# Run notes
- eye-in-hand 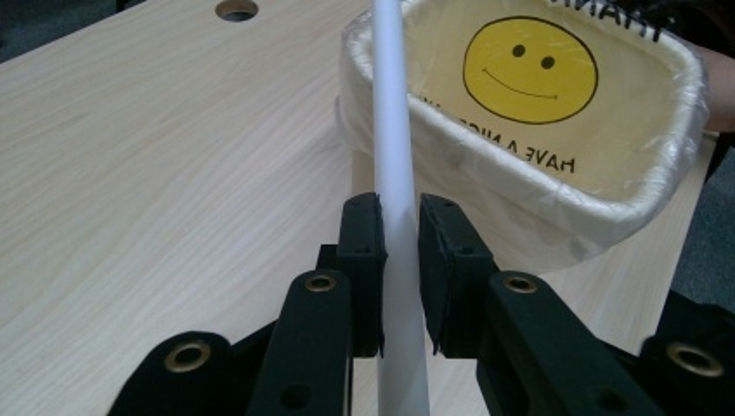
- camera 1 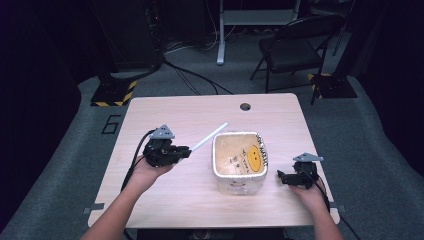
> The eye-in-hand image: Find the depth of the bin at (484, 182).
about 16.9 centimeters
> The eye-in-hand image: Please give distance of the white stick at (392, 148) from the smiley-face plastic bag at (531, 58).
about 19.4 centimeters
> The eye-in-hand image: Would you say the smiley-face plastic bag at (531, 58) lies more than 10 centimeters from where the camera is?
yes
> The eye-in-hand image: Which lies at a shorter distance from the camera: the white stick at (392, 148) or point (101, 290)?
the white stick at (392, 148)
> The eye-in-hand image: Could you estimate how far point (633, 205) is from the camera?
about 15.1 centimeters
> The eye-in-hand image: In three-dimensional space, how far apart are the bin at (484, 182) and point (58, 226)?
about 30.7 centimeters
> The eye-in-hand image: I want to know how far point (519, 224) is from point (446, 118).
about 6.0 centimeters
